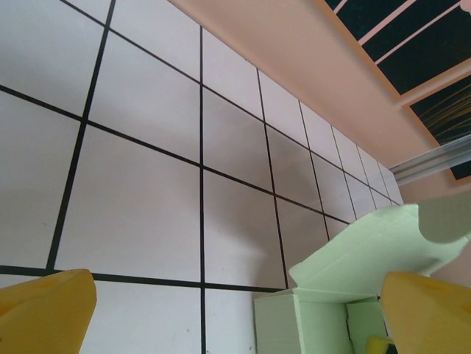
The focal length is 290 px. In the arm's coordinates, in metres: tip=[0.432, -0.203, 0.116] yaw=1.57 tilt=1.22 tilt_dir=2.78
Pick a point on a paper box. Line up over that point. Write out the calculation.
Paper box: pixel (346, 291)
Going straight down, the gripper lands at: (101, 321)
Error right in the image ~ 0.196 m
Error up in the image ~ 0.041 m
Image right, in the arm's axes = (cos(yaw), sin(yaw)) = (cos(1.57), sin(1.57)) = (0.001, 1.000)
Image up, in the arm's axes = (-sin(yaw), cos(yaw)) = (-1.000, 0.001)
Move = error right * image right + error up * image up = 0.196 * (0.001, 1.000) + 0.041 * (-1.000, 0.001) = (-0.041, 0.196) m
Target = tip + move = (0.432, -0.203) + (-0.041, 0.196) = (0.391, -0.007) m
Length of the move = sqrt((-0.041)**2 + 0.196**2) = 0.200 m
Lined up before moving (within 0.02 m)? 0.200 >= 0.02, so no
